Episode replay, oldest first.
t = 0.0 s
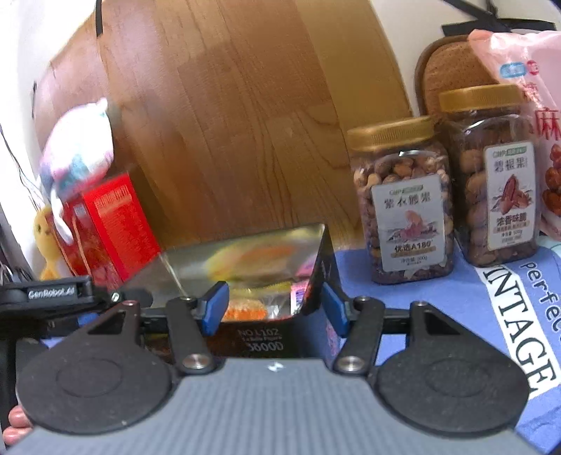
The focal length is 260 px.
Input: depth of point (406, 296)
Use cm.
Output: 20.8
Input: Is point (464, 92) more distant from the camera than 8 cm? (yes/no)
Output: yes
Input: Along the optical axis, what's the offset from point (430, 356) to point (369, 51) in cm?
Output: 17.9
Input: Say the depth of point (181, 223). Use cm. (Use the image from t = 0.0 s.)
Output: 41.8
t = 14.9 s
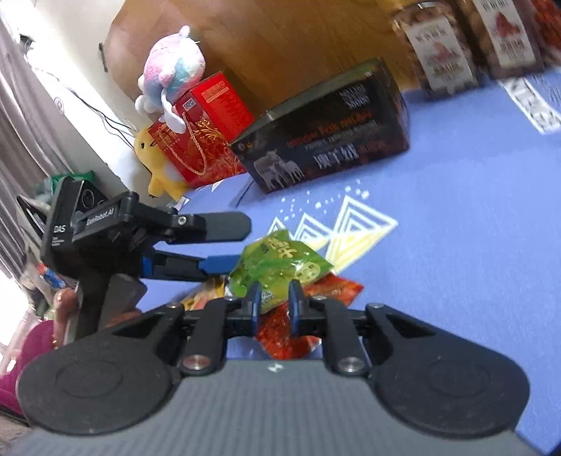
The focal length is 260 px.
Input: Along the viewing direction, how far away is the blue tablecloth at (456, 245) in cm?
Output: 12.5
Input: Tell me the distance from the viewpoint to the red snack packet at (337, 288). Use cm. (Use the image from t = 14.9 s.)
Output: 15.9
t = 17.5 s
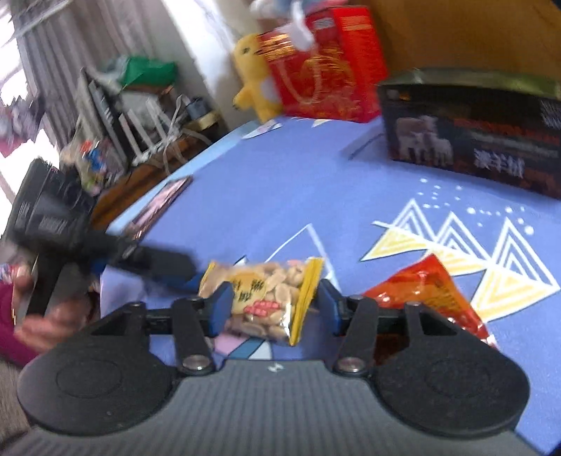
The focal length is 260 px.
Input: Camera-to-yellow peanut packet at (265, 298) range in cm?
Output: 15.0
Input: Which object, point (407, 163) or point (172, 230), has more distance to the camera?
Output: point (172, 230)
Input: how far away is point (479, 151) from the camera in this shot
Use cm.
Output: 16.8
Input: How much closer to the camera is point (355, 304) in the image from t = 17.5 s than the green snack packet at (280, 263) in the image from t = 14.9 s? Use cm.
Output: 7.0
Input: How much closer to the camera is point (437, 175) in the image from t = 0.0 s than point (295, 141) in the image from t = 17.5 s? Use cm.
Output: 20.9
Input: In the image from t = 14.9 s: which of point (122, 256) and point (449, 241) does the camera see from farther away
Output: point (122, 256)
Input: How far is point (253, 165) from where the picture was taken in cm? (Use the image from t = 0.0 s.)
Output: 33.6
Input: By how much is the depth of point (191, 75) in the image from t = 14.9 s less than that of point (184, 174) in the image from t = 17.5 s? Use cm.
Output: 8.9
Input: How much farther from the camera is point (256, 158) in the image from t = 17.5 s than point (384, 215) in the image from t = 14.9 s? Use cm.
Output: 22.1
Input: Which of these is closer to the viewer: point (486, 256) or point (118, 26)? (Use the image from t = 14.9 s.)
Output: point (486, 256)
